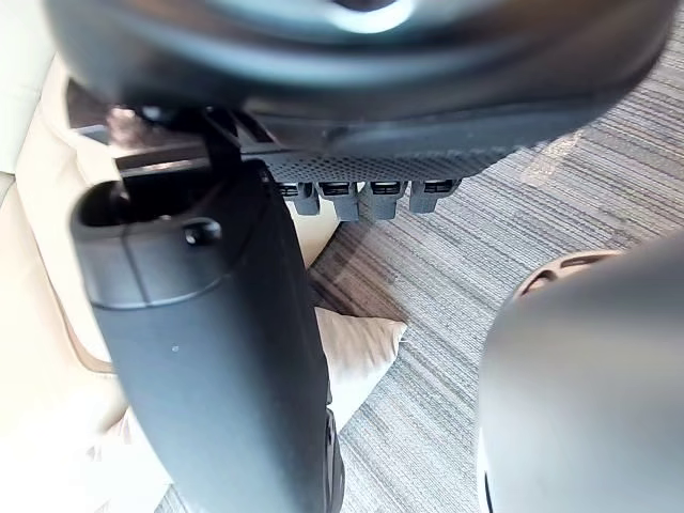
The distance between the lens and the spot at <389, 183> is 0.106 meters.
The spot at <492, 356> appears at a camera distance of 0.075 meters.
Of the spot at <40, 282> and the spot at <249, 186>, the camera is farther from the spot at <40, 282>.
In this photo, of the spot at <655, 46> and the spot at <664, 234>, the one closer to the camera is the spot at <655, 46>.
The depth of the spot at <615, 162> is 0.492 meters.
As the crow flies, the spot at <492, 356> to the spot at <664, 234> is 0.569 meters.
